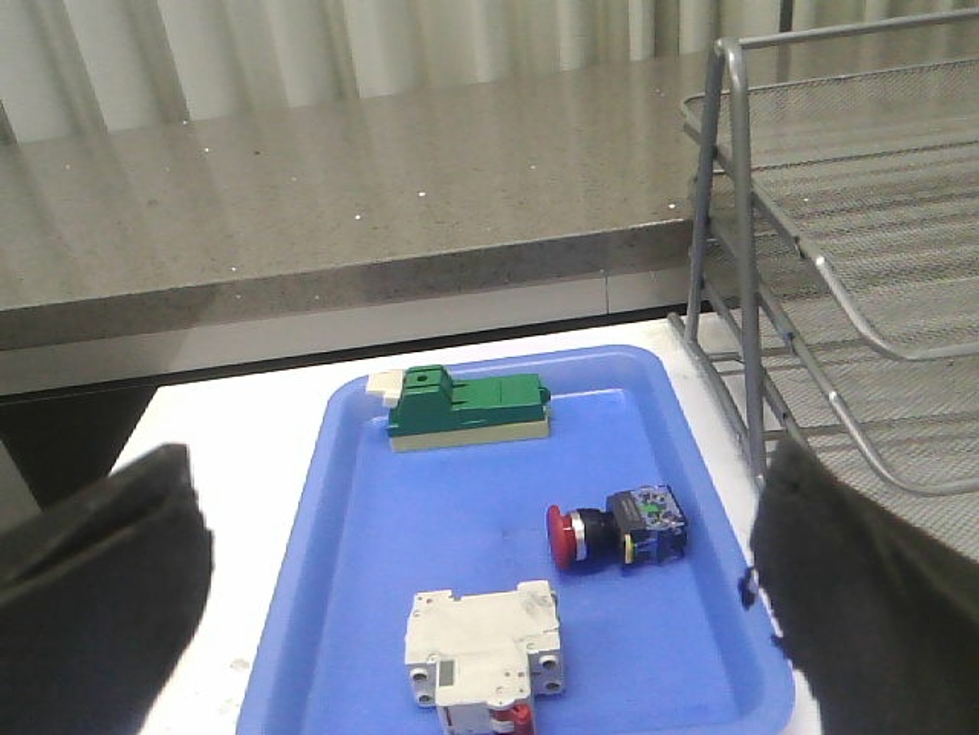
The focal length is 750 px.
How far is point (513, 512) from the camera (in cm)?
49.2
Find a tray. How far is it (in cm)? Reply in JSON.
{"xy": [354, 507], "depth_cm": 51.3}
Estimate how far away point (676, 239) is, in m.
0.64
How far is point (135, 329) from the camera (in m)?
0.67
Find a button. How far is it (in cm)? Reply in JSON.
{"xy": [620, 529], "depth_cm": 42.7}
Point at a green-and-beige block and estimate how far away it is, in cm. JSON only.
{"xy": [467, 411], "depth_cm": 54.2}
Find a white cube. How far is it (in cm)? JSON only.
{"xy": [482, 651], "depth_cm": 36.2}
